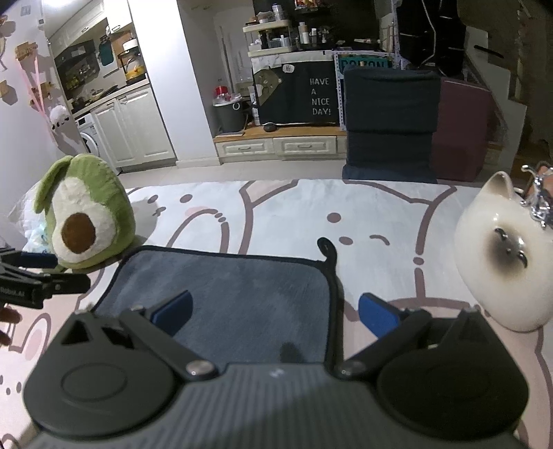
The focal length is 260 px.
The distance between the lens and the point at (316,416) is 0.04 metres.
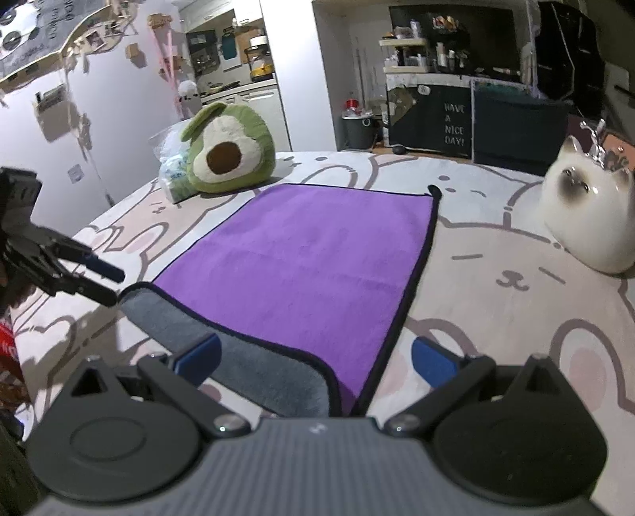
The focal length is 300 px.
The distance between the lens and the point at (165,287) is 0.32 metres.
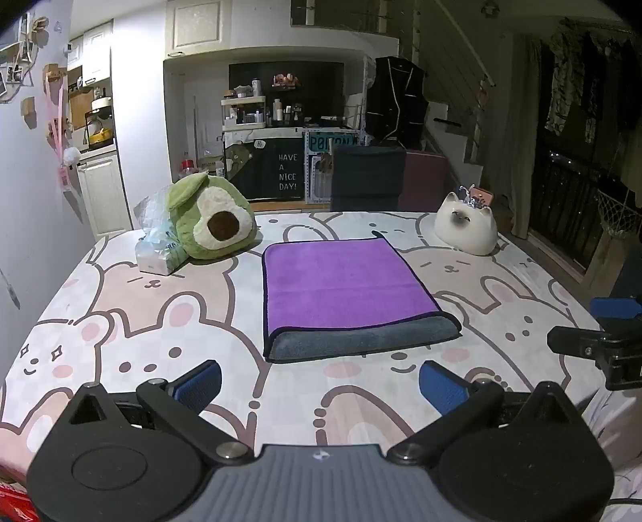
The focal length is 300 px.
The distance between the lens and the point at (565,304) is 0.51 metres.
